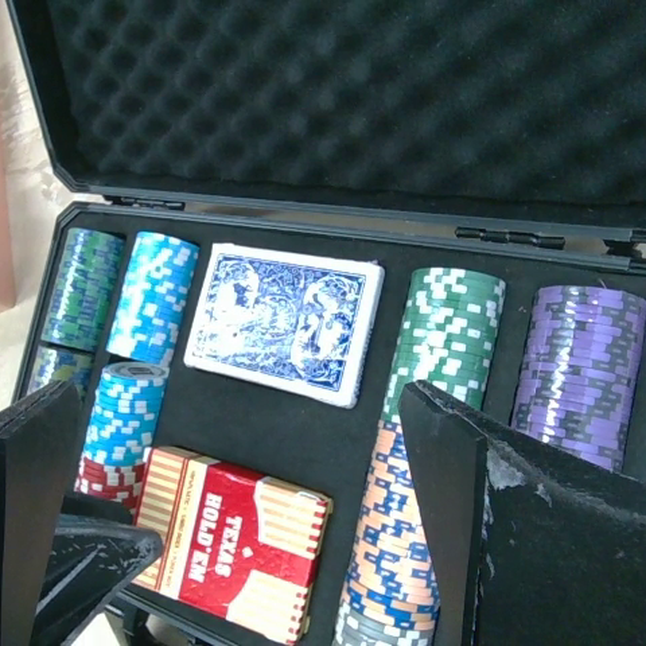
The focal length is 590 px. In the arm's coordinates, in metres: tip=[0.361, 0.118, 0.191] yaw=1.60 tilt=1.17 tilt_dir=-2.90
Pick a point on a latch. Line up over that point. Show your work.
Latch: pixel (470, 234)
Where the gripper would land: (372, 422)
Error right in the image ~ 0.048 m
Error up in the image ~ 0.078 m
Image right, in the arm's axes = (cos(yaw), sin(yaw)) = (cos(1.60), sin(1.60)) = (-0.029, 1.000)
Image up, in the arm's axes = (-sin(yaw), cos(yaw)) = (-1.000, -0.029)
Move = error right * image right + error up * image up = 0.048 * (-0.029, 1.000) + 0.078 * (-1.000, -0.029) = (-0.079, 0.046) m
Goal = tip + move = (0.361, 0.118) + (-0.079, 0.046) = (0.282, 0.164) m
Length of the move = sqrt((-0.079)**2 + 0.046**2) = 0.091 m
Lined up to begin with (within 0.02 m)? 0.091 >= 0.02, so no
